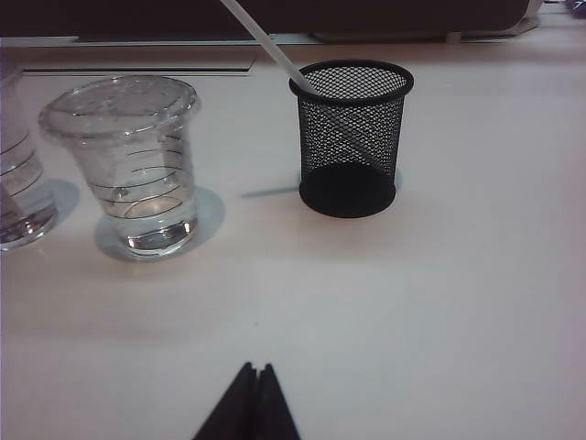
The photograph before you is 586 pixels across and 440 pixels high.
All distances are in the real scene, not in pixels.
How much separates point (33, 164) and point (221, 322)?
18.9 centimetres

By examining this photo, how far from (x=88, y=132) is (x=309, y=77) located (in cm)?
16.8

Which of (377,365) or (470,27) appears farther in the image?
(470,27)

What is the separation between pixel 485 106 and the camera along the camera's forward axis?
490mm

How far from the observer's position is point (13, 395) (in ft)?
0.729

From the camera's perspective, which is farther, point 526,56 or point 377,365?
point 526,56

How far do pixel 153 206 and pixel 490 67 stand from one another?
0.530 m

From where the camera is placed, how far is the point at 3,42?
0.782 metres

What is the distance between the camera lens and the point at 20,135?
29.5 cm

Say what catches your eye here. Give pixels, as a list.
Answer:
- mesh holder (352, 137)
- straw (272, 47)

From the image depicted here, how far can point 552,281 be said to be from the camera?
10.75 inches

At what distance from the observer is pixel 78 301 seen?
27.4 cm

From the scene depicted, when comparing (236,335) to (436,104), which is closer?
(236,335)

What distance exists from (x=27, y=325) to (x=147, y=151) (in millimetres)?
133

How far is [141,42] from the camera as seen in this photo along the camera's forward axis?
29.88 inches

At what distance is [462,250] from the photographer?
0.299 m

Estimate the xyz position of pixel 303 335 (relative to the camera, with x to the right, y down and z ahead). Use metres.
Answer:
(0.003, 0.069, 0.247)

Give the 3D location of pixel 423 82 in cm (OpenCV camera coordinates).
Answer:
(16.7, -18.1, 55.9)
